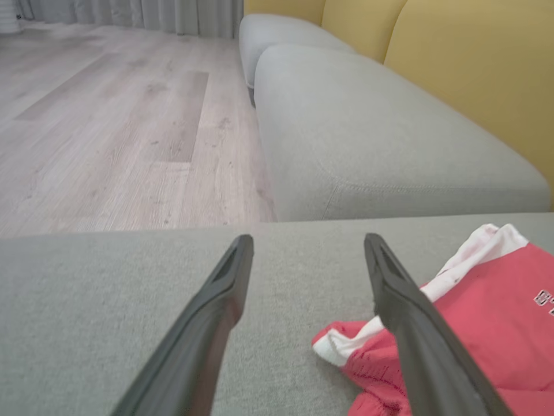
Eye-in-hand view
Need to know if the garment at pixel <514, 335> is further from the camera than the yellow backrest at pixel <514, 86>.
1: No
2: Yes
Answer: 1: No
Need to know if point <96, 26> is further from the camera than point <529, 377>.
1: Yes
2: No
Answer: 1: Yes
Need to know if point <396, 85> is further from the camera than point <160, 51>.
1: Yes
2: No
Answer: 2: No
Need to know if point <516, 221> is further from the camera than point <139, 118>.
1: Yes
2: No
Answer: 2: No
